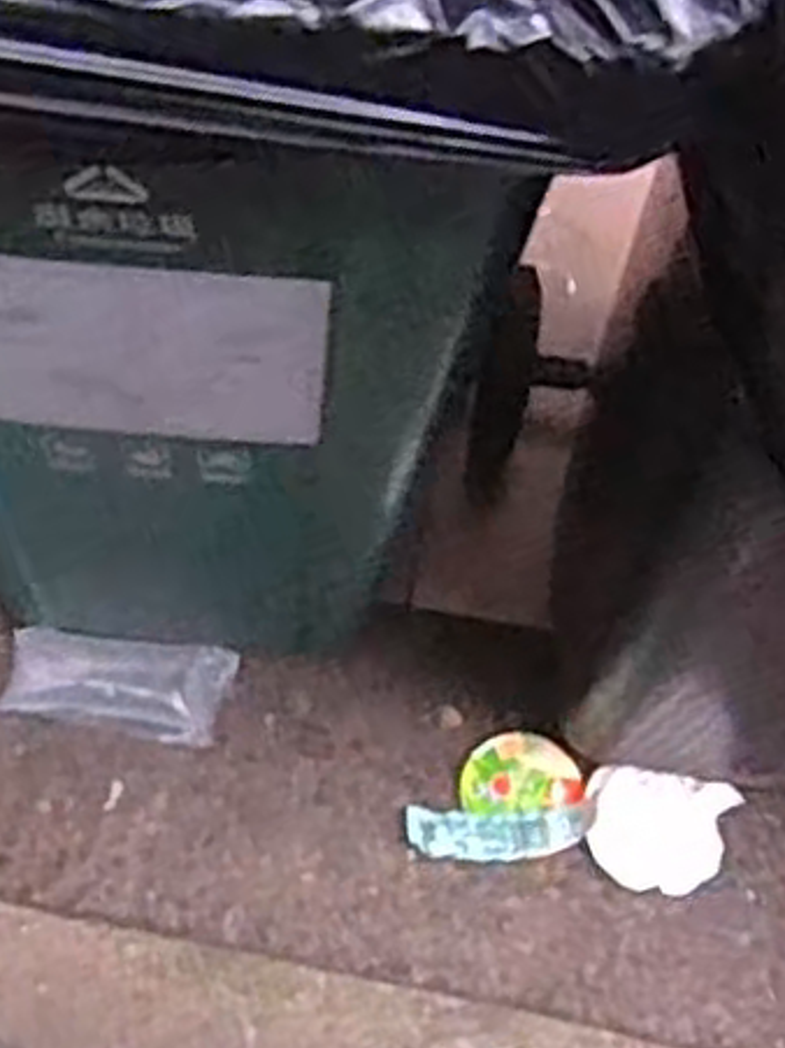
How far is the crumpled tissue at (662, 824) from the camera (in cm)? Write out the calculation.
Endpoints: (586, 801), (743, 801)
Real span ≈ 13.2 cm
Span in the image = 743 − 586 = 157 px
Focal length ≈ 1450 px
Distance from the camera = focal length × real span / span in the image = 1450 × 13.2 / 157 = 121.9 cm
